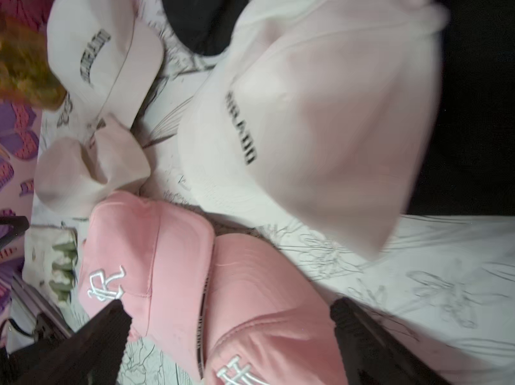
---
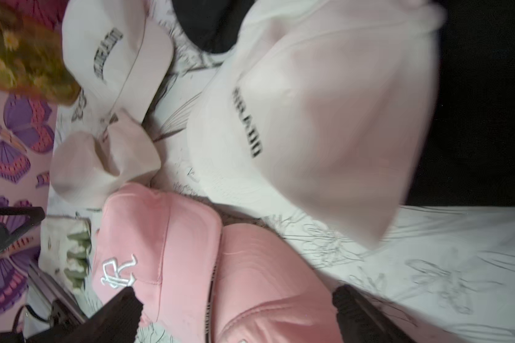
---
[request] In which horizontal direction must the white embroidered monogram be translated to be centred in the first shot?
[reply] right
